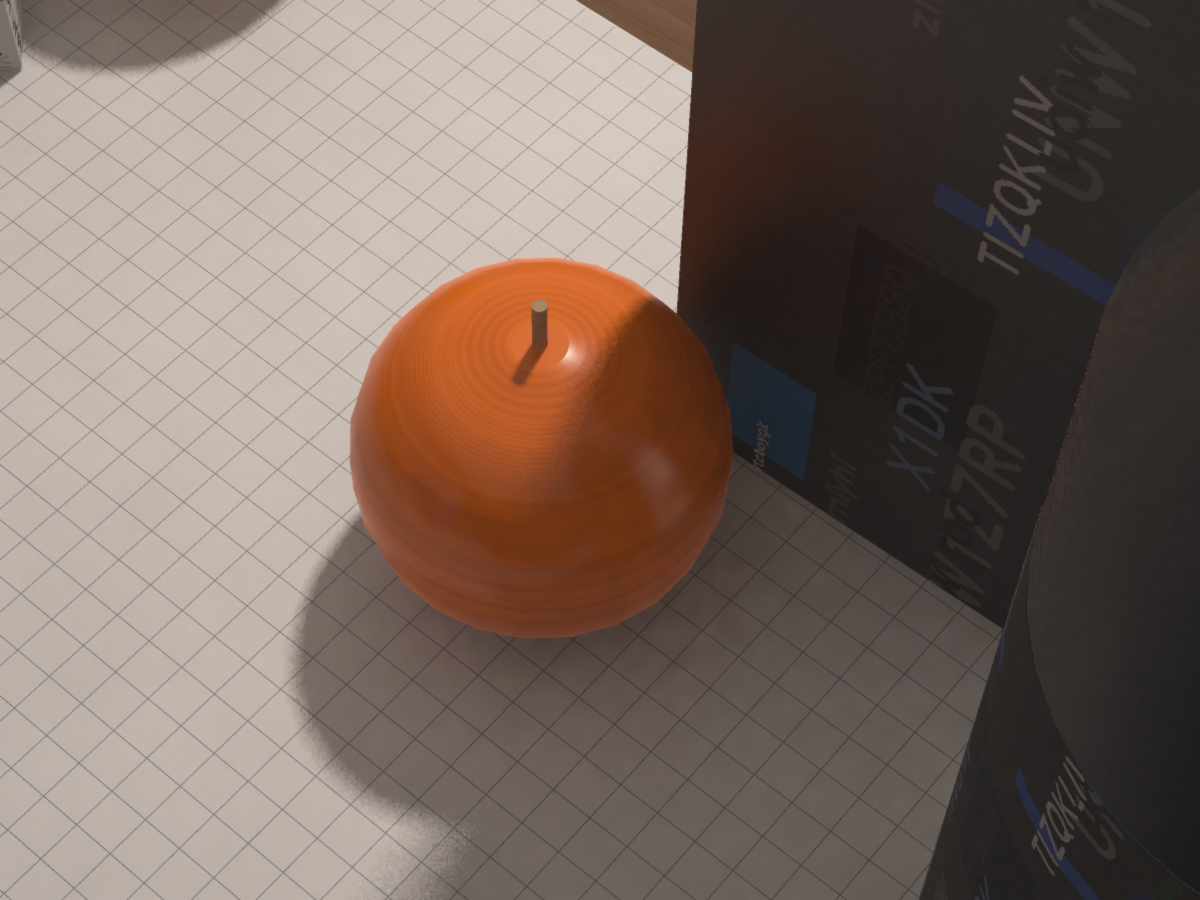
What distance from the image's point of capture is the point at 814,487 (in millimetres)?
426

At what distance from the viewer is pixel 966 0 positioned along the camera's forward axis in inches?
12.36

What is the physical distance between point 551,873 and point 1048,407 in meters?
0.11

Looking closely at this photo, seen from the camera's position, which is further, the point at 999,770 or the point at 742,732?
the point at 742,732

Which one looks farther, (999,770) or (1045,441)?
(1045,441)

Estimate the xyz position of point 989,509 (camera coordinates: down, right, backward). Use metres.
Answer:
(0.010, 0.065, -0.393)

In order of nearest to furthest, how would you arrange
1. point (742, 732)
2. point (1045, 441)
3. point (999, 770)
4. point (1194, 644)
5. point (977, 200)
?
1. point (1194, 644)
2. point (999, 770)
3. point (977, 200)
4. point (1045, 441)
5. point (742, 732)

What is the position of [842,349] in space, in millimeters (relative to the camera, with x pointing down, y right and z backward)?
(-17, 40, -390)

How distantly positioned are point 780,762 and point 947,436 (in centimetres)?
6.3

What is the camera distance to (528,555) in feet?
1.23

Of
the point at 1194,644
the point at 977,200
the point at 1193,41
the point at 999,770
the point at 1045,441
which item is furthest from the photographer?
the point at 1045,441

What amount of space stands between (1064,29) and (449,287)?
125 mm

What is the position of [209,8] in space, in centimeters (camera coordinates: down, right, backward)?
(-9.3, -8.2, -49.8)

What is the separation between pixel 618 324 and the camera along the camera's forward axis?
15.01 inches

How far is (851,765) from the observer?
402 mm

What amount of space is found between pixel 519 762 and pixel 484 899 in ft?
0.08

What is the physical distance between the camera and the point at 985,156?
0.33 metres

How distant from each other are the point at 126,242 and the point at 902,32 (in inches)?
7.56

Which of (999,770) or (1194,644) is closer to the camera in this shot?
(1194,644)

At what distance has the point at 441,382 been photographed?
1.234ft

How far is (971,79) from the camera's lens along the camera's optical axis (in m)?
0.32

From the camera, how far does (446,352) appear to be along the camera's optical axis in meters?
0.38

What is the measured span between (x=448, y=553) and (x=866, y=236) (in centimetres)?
8.3
